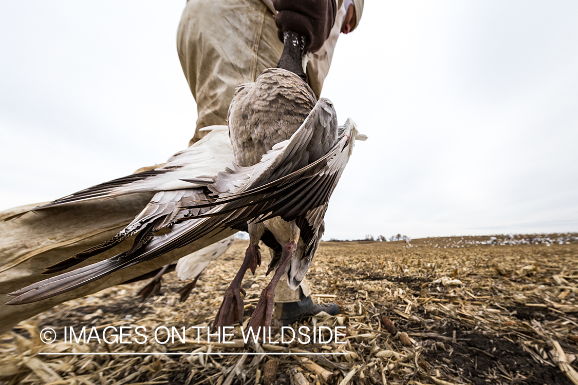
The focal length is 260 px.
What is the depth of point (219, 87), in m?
0.867
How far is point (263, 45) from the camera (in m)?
0.919
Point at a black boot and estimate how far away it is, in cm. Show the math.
Pixel: (304, 309)
Edge pixels: (281, 313), (336, 305)
Size in the image = √((336 - 281)² + (313 - 305)²) = 56 px
Physical size ≈ 23.0 cm
Distance = focal length · physical size / size in the image = 260 · 23.0 / 56 = 106.8 cm
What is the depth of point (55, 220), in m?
0.609
